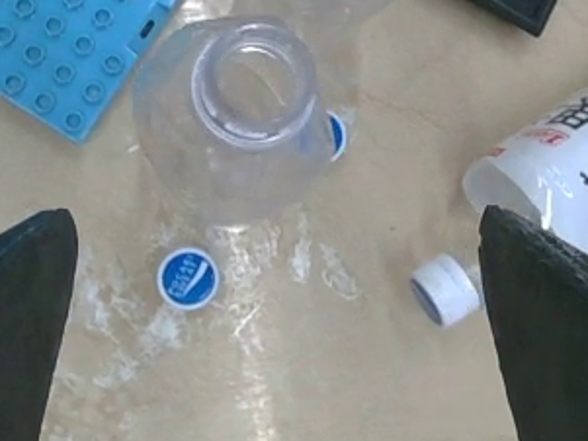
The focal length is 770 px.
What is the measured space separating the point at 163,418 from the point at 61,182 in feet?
0.400

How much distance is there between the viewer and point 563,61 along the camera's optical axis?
1.364ft

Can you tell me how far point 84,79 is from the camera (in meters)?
0.348

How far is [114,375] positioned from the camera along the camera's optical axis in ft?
1.215

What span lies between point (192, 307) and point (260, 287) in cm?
3.8

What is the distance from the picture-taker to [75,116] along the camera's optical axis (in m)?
0.346

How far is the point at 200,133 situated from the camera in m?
0.195

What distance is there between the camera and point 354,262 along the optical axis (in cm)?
39.3

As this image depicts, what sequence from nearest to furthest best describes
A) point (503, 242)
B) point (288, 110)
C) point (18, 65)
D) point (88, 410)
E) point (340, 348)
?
point (503, 242), point (288, 110), point (18, 65), point (88, 410), point (340, 348)

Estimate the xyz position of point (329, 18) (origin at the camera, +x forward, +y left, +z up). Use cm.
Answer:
(30.4, -1.4, 8.2)

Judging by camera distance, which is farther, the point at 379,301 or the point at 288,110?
the point at 379,301

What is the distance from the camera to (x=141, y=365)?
0.373 m

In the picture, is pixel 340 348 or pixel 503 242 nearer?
pixel 503 242

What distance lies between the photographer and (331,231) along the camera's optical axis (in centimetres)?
39.1

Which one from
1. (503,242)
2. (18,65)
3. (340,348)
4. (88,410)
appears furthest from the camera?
(340,348)

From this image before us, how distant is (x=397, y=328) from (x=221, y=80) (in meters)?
0.242

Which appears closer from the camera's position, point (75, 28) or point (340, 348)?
point (75, 28)

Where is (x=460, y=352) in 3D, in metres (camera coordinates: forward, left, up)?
(0.405, -0.085, -0.067)

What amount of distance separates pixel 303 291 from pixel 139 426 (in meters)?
0.100

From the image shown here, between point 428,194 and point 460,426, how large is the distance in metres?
0.119

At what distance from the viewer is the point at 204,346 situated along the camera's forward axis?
37.9 cm

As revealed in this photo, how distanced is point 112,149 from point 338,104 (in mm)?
116

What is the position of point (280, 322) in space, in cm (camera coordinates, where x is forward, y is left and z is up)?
(38.6, 0.7, -5.0)
